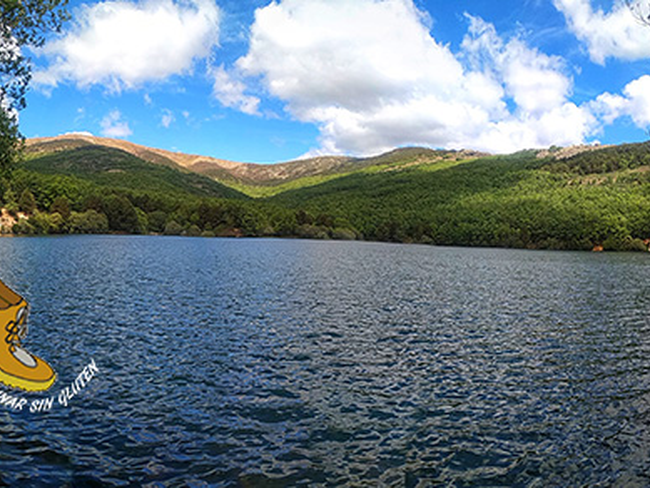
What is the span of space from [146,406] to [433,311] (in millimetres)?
22528

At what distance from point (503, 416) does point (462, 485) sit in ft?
15.9

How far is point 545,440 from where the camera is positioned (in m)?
13.5

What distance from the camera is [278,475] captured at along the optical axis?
11994 mm

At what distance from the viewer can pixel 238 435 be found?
14.4m

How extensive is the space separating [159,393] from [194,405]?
1.88m

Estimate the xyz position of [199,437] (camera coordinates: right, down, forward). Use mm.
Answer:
(-3303, 5273, 14318)

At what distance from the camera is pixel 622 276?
61.8 metres

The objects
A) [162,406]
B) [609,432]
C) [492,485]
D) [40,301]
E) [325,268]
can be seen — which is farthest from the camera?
[325,268]

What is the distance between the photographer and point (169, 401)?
17.2 m

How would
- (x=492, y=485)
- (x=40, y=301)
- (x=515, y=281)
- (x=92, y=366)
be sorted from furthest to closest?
(x=515, y=281), (x=40, y=301), (x=92, y=366), (x=492, y=485)

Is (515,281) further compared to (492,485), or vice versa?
(515,281)

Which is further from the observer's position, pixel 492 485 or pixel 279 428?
pixel 279 428

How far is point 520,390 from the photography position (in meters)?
17.9

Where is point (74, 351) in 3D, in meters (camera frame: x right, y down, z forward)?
(-10.51, 4.63, 23.38)

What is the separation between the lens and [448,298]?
4179 cm

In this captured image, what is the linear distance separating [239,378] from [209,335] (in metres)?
7.84

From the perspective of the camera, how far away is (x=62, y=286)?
44250mm

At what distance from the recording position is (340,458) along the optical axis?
12778 millimetres

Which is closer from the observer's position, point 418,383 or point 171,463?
point 171,463

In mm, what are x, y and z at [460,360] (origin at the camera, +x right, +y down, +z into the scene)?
(6246, 5324, 22114)

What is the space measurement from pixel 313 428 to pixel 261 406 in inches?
100

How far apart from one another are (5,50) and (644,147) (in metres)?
19.8
